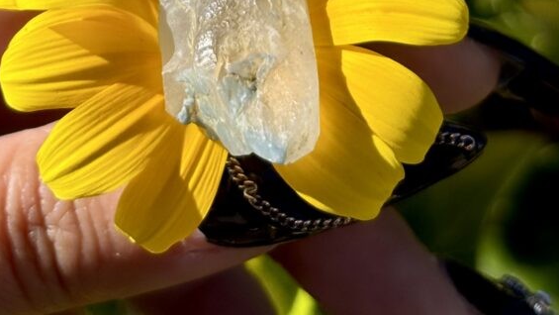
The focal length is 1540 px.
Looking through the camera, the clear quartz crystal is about 15.6 cm away.
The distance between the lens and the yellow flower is 15.8 cm.
